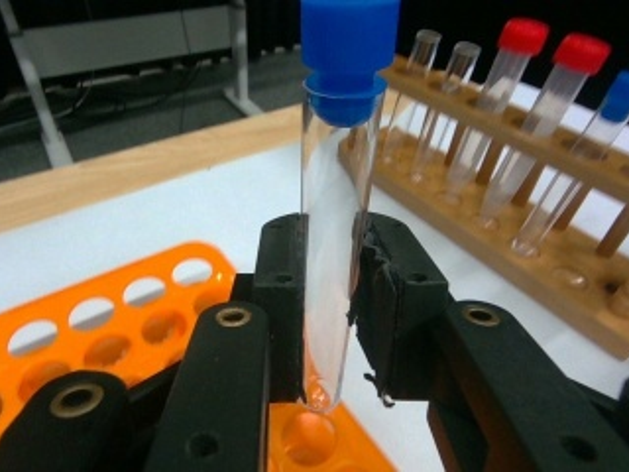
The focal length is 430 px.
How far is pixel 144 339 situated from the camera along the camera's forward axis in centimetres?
16.3

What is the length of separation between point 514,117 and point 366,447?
0.662ft

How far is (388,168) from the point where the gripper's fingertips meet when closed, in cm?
23.3

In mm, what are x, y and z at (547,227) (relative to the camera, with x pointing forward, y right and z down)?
(256, 136, -5)

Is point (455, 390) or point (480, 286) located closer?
point (455, 390)

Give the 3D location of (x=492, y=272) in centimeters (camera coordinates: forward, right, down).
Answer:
(27.6, 11.2, 2.3)

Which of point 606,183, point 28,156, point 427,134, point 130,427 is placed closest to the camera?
point 130,427

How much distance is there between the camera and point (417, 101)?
0.914 feet

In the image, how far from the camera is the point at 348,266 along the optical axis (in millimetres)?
82

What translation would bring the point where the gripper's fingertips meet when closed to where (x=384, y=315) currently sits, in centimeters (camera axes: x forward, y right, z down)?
(-3.2, 1.0, 0.7)

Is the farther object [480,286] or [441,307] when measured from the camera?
[480,286]

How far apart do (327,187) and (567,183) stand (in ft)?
0.684

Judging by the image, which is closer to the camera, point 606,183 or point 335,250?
point 335,250

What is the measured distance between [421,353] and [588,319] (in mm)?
204

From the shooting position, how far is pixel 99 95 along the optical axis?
1.824 m

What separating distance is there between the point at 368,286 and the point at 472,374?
31mm

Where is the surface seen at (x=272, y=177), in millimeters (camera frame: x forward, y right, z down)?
(337, -34, -46)

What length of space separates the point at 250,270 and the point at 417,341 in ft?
0.624

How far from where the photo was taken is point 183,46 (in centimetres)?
159.3

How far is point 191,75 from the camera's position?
204.5cm

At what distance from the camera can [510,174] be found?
0.258 metres

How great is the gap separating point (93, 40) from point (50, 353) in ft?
5.122

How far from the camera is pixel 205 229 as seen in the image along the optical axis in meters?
0.286

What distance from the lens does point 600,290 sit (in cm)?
25.0

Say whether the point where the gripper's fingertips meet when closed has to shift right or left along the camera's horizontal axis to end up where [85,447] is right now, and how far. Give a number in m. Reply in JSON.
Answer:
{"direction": "left", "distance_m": 0.030}

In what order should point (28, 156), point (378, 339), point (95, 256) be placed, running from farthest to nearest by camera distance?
point (28, 156) > point (95, 256) > point (378, 339)

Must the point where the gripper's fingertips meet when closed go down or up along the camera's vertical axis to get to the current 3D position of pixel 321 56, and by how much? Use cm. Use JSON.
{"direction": "up", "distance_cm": 3.2}
